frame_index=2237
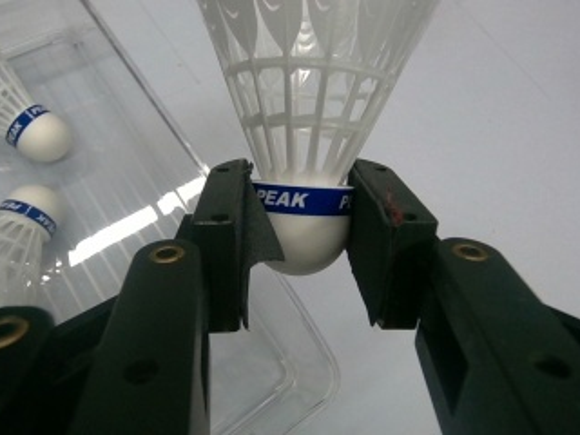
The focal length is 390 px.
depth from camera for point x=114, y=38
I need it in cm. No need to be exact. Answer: 24 centimeters
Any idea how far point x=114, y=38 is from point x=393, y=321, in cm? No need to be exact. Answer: 24 centimeters
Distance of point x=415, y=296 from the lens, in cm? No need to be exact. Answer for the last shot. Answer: 9 centimeters
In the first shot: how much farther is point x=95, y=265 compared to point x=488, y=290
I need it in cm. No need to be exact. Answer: 13 centimeters
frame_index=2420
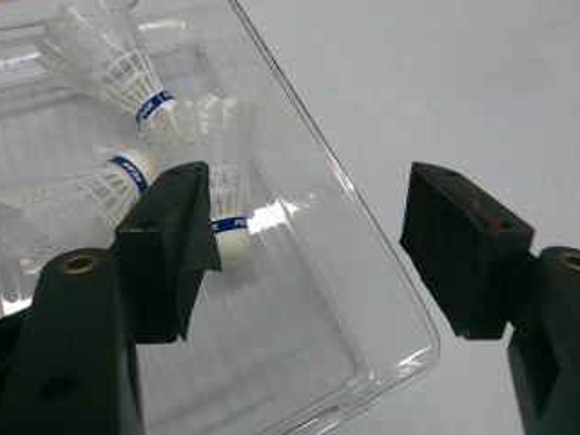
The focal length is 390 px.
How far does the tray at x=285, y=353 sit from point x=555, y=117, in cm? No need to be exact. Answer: 28 centimeters
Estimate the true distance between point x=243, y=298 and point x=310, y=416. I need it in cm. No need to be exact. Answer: 7 centimeters
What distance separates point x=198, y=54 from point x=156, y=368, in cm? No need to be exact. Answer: 21 centimeters
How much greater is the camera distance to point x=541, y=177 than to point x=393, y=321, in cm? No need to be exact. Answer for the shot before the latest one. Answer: 18 centimeters
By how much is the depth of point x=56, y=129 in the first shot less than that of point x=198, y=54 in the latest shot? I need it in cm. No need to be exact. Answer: 8 centimeters
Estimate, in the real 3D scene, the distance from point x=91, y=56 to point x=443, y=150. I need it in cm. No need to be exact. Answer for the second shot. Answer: 22 centimeters
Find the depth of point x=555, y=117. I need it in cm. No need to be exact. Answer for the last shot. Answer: 30 centimeters
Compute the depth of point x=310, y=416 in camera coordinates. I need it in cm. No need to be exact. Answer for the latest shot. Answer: 19 centimeters
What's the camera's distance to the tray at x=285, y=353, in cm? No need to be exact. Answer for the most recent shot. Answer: 20 centimeters
